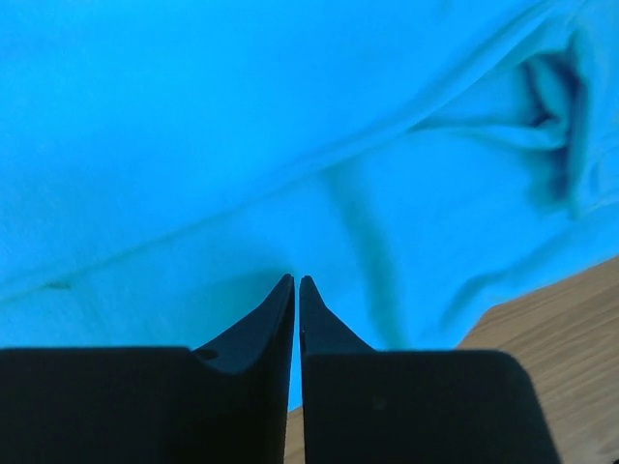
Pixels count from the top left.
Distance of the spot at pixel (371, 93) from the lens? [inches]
5.7in

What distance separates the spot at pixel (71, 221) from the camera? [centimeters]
13.0cm

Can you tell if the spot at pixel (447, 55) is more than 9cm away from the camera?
yes

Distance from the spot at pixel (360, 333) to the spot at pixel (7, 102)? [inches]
6.2in

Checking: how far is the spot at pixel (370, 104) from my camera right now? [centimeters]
14.5cm

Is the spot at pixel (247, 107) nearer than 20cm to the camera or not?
yes

